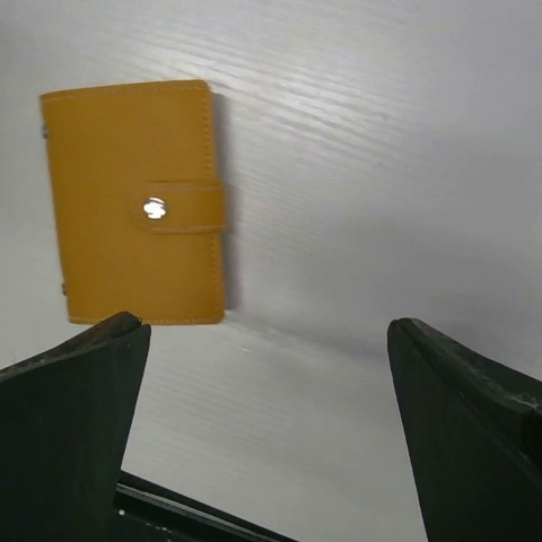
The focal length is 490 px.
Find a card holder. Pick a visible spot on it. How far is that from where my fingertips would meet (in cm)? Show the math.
Where the fingertips would meet: pixel (265, 328), depth ≈ 14.9 cm
Card holder: pixel (129, 132), depth ≈ 20.5 cm
Ahead = object depth − fingertip depth = 20.5 − 14.9 = 5.6 cm
Right of the fingertips ≈ -5.9 cm
Down from the fingertips ≈ -7.6 cm
Total distance = √(ahead² + right² + down²) = √(5.6² + (-5.9)² + (-7.6)²) = 11.1 cm
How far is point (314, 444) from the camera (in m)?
0.237
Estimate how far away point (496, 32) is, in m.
0.195
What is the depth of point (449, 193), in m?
0.209
